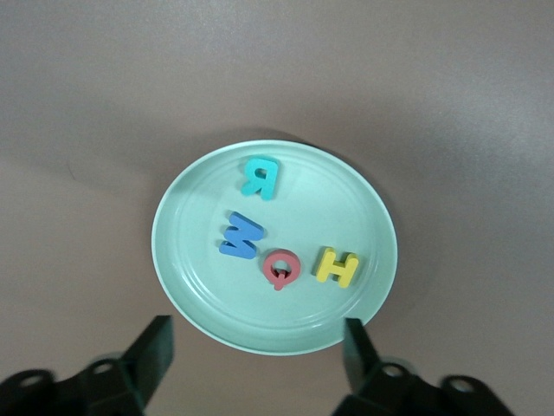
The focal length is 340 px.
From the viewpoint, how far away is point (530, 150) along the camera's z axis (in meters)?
0.251

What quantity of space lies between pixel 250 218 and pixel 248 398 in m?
0.226

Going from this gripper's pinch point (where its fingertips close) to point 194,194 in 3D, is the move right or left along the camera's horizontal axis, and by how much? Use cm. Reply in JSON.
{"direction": "left", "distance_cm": 6.0}

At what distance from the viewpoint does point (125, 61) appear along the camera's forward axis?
9.74 inches

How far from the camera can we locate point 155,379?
5.22 inches

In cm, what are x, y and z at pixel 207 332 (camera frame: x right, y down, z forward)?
(-6.6, 11.0, 30.6)

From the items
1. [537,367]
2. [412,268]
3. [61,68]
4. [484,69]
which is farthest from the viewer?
[537,367]

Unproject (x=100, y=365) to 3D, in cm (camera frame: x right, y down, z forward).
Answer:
(-5.8, 5.0, 10.9)

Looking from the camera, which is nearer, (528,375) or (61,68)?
(61,68)

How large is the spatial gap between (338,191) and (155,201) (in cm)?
15.7

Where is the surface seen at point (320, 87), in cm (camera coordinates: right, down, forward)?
(3.0, -9.1, 24.5)

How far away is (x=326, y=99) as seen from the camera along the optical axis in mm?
248

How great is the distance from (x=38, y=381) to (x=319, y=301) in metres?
0.239

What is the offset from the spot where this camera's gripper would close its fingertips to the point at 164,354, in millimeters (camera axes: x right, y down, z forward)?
(-39, -1, -20)

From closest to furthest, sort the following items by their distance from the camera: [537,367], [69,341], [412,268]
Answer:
1. [412,268]
2. [537,367]
3. [69,341]

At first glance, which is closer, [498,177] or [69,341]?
[498,177]

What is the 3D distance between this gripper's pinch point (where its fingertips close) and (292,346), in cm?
16.2

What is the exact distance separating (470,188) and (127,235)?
0.297 meters

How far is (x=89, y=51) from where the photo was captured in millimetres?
247

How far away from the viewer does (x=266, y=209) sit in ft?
0.924

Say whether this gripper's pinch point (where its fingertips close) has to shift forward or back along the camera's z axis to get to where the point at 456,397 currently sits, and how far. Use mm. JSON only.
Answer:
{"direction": "back", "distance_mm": 69}

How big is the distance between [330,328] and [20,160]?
308 mm

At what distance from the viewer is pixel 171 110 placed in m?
0.259

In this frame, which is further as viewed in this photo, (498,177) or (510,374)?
(510,374)

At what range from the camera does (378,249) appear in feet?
0.905

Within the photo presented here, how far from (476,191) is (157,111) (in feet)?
0.852

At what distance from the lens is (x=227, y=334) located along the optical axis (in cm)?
31.5
